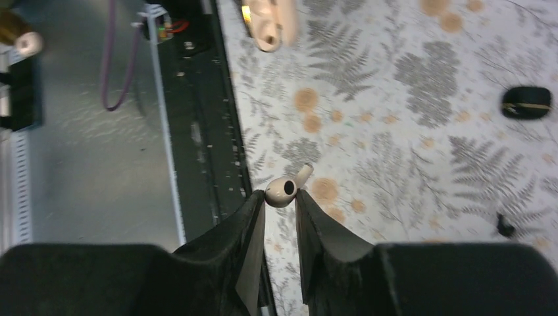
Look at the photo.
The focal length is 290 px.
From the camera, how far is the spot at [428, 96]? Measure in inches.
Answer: 16.1 in
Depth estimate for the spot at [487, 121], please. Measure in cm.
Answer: 38.4 cm
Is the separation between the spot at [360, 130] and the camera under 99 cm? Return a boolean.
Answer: True
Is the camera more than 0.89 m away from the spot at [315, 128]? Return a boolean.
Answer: False
